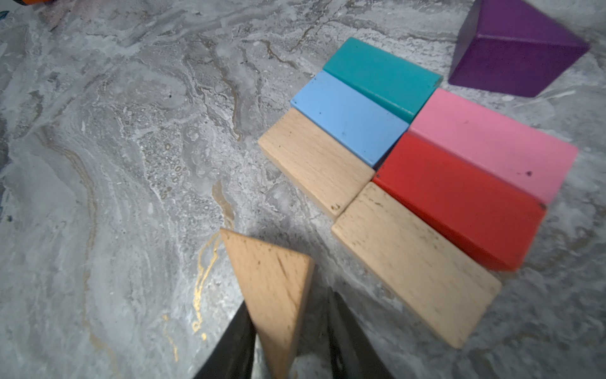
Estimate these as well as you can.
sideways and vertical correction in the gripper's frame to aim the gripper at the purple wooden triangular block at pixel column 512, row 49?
Shift 10.2 cm right and 9.7 cm up.
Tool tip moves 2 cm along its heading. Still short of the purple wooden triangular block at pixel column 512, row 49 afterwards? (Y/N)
Y
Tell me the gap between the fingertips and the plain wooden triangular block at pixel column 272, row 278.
2.4 cm.
